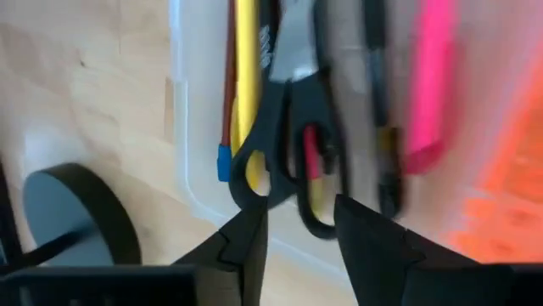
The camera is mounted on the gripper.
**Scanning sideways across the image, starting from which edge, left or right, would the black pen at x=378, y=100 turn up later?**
left

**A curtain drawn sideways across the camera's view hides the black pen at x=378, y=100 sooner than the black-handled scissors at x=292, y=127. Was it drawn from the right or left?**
right

